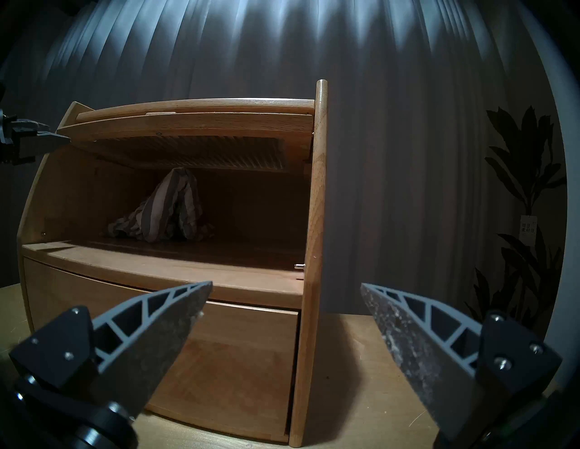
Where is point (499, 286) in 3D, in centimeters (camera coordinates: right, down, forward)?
(113.7, 34.2, 97.5)

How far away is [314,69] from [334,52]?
154mm

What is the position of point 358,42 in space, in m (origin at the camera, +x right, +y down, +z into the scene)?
(0.388, -0.976, 1.050)

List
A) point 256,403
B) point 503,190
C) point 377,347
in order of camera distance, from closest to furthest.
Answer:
point 256,403
point 377,347
point 503,190

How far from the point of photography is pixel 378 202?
1025 mm

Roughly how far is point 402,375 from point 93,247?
1.581 feet

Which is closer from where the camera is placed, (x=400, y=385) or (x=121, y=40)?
(x=400, y=385)

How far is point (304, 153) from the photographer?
29.4cm

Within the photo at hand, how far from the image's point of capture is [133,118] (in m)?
0.237

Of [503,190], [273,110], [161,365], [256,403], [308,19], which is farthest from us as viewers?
[308,19]

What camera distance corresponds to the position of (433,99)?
1.002 meters

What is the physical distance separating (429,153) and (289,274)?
1111mm

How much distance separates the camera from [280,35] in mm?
1091

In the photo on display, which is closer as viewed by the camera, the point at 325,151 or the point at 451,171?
the point at 325,151

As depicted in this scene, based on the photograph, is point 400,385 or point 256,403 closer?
point 256,403

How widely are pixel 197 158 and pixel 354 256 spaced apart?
0.866 meters

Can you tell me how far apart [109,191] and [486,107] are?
165.6cm

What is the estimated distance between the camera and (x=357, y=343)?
393 millimetres

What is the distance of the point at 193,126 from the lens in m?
0.234

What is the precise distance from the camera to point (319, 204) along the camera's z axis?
0.196m

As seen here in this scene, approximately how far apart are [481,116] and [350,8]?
95.2cm

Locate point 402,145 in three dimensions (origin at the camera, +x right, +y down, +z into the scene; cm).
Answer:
(56.0, -37.6, 101.6)

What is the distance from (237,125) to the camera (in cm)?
23.1
